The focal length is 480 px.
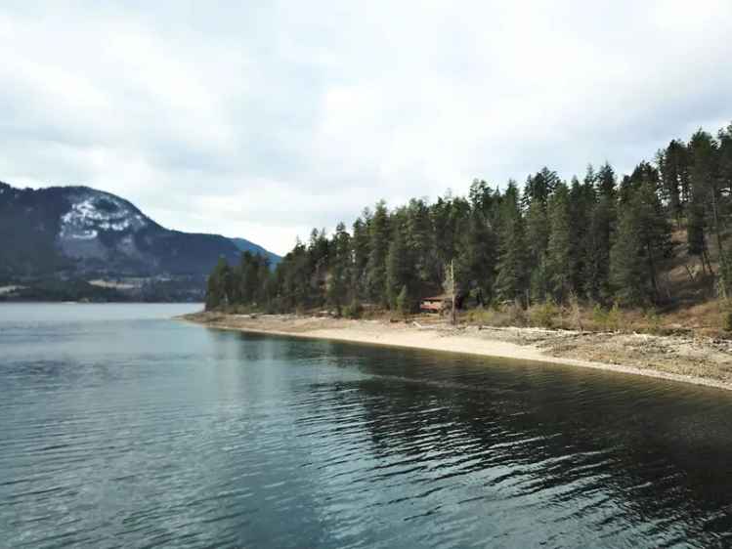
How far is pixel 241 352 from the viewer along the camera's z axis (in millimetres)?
70225

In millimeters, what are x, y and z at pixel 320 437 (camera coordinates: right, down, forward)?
(-2457, 8710, 25649)

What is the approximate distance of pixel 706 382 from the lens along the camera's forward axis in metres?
39.0

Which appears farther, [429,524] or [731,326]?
[731,326]

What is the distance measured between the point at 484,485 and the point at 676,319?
196 ft

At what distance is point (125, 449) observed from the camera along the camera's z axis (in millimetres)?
23171

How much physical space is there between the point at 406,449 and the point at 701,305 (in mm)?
63607

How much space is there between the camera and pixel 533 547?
14002 mm

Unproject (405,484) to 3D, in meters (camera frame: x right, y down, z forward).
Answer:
(1.54, 8.27, 18.90)

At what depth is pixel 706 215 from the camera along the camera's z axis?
7625 centimetres

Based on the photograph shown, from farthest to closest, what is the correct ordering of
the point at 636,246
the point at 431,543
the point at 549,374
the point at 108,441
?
the point at 636,246 > the point at 549,374 > the point at 108,441 > the point at 431,543

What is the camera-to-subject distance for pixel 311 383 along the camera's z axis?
42927mm

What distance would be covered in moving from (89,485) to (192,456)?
4.56 meters

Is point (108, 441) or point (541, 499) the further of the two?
point (108, 441)

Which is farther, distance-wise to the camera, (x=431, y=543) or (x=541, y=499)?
(x=541, y=499)

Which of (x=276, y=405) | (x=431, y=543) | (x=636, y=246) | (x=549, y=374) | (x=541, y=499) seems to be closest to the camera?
(x=431, y=543)

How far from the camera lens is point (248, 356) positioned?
6523 centimetres

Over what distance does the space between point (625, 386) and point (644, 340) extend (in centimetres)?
1859

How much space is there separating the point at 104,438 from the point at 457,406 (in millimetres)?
21415

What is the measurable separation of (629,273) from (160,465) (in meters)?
68.2

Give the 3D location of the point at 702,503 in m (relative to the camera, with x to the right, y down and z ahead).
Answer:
(11.93, 8.14, 17.04)

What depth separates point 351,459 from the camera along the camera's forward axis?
21.9 m

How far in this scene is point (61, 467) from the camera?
2051cm
